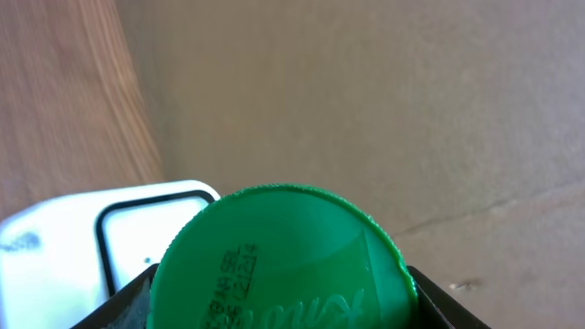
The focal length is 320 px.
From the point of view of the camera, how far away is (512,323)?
0.200 metres

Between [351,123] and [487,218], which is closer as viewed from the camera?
[487,218]

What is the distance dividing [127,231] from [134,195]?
0.94 inches

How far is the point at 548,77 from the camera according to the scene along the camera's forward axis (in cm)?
19.3

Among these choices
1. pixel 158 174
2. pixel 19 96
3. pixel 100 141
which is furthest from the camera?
pixel 158 174

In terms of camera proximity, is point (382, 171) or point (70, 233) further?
point (382, 171)

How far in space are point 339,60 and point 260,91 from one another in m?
0.079

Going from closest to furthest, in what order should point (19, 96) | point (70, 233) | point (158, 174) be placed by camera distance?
point (70, 233) < point (19, 96) < point (158, 174)

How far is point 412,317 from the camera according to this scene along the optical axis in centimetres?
7.6

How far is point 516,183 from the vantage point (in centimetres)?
20.0

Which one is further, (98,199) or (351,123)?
(351,123)

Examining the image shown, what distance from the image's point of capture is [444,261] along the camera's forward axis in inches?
8.64

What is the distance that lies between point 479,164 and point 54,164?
0.310 m

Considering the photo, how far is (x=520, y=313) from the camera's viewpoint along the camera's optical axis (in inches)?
7.82

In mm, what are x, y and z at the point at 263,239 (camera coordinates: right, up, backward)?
(-7, -18, -76)

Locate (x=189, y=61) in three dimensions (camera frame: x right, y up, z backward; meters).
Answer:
(-0.111, 0.111, -0.345)

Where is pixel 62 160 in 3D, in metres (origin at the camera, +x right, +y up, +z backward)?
(-0.182, 0.003, -0.251)

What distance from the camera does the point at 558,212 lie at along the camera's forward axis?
0.190 m

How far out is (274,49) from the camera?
29.2 cm

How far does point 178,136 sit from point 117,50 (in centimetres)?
11.6

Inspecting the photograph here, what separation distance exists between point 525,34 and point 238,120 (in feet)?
0.756

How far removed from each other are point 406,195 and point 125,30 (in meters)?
0.363

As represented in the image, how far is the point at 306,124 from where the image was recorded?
0.274 metres
